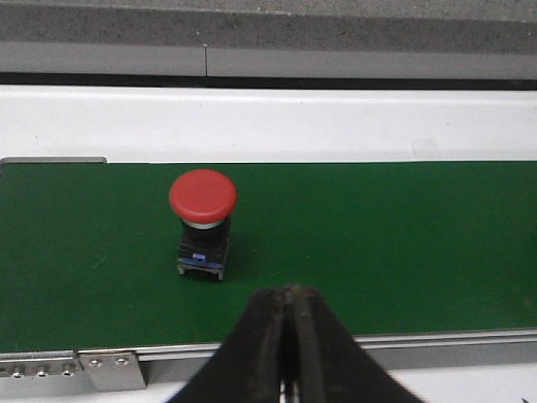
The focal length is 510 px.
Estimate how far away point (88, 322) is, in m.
0.32
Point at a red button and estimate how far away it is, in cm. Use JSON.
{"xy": [203, 193], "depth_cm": 29.3}
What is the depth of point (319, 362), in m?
0.08
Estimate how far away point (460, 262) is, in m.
0.37
